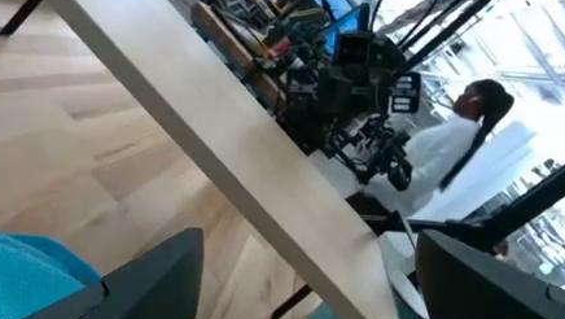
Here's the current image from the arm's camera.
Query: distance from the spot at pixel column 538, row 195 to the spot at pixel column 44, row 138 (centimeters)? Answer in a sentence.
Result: The segment joining the spot at pixel column 538, row 195 and the spot at pixel column 44, row 138 has a length of 73.3 cm.
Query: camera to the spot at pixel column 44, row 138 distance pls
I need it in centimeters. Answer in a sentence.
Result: Relative to the camera, the spot at pixel column 44, row 138 sits at a depth of 37.5 cm.
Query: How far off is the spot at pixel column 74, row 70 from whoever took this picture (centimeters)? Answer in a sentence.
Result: The spot at pixel column 74, row 70 appears at a camera distance of 50.3 cm.
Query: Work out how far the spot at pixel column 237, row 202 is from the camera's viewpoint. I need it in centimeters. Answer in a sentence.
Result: The distance between the camera and the spot at pixel column 237, row 202 comes out to 23.3 cm.
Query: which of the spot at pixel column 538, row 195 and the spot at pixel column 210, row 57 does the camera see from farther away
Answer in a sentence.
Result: Of the pair the spot at pixel column 538, row 195 and the spot at pixel column 210, row 57, the one farther out is the spot at pixel column 538, row 195.
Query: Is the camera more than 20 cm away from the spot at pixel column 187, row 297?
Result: no
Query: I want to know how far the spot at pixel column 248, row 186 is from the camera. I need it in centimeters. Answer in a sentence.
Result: The spot at pixel column 248, row 186 sits 23.7 cm from the camera.
